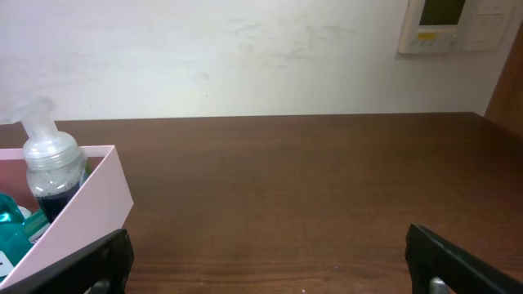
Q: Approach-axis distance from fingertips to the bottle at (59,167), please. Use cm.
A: 15.0 cm
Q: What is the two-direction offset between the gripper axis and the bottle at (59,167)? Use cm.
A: 19.5 cm left / 5.3 cm down
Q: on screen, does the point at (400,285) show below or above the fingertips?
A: below
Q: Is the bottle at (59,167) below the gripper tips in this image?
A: no
